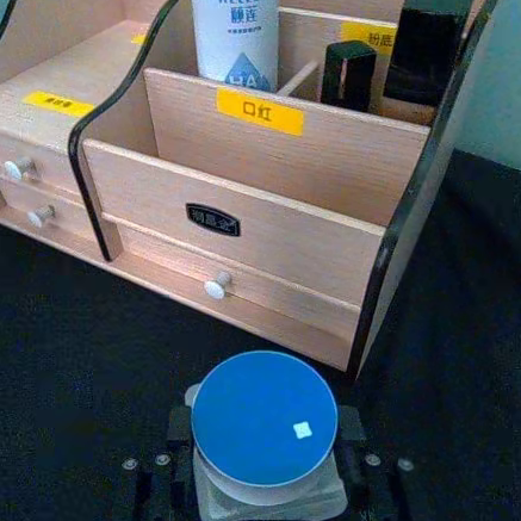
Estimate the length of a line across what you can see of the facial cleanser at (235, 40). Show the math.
Physical size ≈ 4.3 cm
Endpoints: (194, 40), (278, 40)
Apparent size = 278 - 194 = 84 px
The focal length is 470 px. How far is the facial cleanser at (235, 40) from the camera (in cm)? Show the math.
Distance = focal length * physical size / apparent size = 470 * 4.3 / 84 = 24.1 cm
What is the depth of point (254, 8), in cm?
22.2
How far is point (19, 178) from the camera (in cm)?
28.4
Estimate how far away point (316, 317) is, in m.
0.247
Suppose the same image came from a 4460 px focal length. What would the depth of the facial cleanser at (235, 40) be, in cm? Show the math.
Distance = focal length * physical size / apparent size = 4460 * 4.3 / 84 = 228.3 cm
